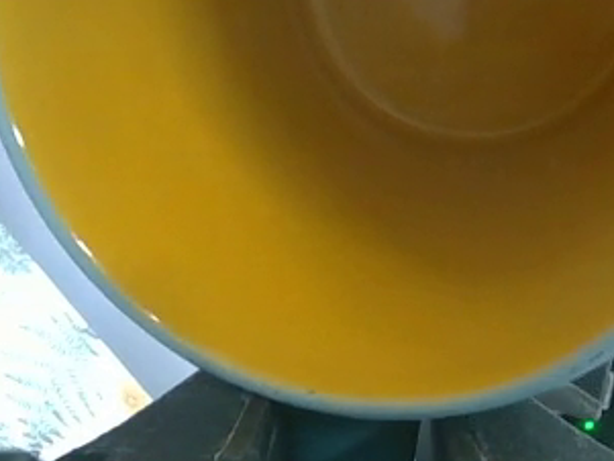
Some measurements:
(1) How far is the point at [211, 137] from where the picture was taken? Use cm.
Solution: The point at [211, 137] sits 11.9 cm from the camera.
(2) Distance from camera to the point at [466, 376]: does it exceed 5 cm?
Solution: Yep
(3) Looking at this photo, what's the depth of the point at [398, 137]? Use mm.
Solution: Along the camera's viewing axis, the point at [398, 137] is 143 mm out.
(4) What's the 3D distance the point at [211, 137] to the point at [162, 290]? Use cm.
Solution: Going straight from the point at [211, 137] to the point at [162, 290] covers 3.1 cm.
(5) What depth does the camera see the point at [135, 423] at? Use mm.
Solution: Relative to the camera, the point at [135, 423] sits at a depth of 90 mm.
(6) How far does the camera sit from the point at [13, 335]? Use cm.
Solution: The distance between the lens and the point at [13, 335] is 63.2 cm.
